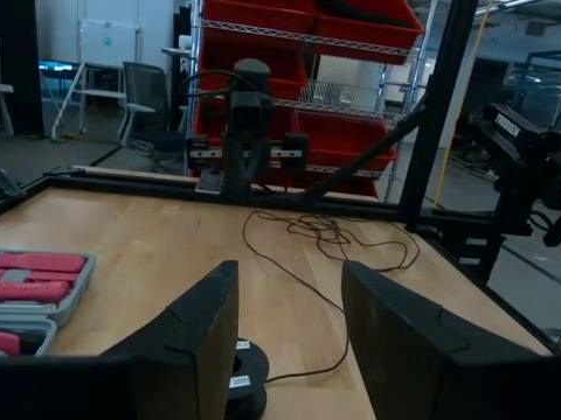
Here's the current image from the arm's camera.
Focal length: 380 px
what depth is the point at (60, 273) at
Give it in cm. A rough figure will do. 40 centimeters
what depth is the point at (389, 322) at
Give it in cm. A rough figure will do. 8 centimeters
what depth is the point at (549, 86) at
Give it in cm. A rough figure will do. 436 centimeters
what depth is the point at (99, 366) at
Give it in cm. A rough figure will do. 3 centimeters
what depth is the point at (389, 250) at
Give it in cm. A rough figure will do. 65 centimeters
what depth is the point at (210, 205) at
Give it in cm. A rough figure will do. 74 centimeters
